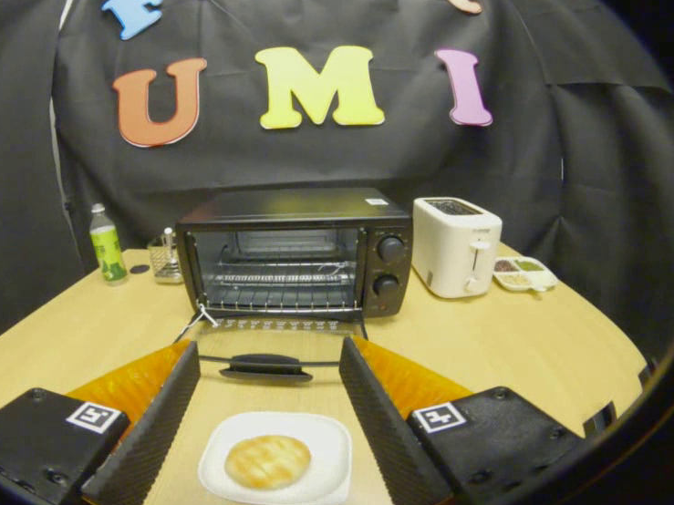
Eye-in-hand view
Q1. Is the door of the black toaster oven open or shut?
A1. The toaster oven door is open.

Q2. Length of the straight line joining the point at [464, 376] and the point at [254, 55]? Answer in millimetres.
A2. The point at [254, 55] lies at a distance from the point at [464, 376] of about 974 mm.

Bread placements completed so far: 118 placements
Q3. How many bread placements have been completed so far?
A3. 118 placements have been completed so far.

Q4. Let me know the depth of the green bottle at [107, 245]. Answer in millimetres.
A4. Measured from the camera, the green bottle at [107, 245] is 471 mm away.

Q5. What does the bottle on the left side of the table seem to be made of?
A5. The bottle seems to be made of clear plastic.

Q6. Any idea how far the green bottle at [107, 245] is from the white plate at [329, 443]? Answer in millimetres.
A6. The vector from the green bottle at [107, 245] to the white plate at [329, 443] has a length of 579 mm.

Q7. distance the tabletop at [502, 343] and the white toaster at [455, 245]
Answer in millimetres.
A7. Taking depth into account, the tabletop at [502, 343] and the white toaster at [455, 245] are 204 mm apart.

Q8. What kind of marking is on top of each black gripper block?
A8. Black-and-white square markers

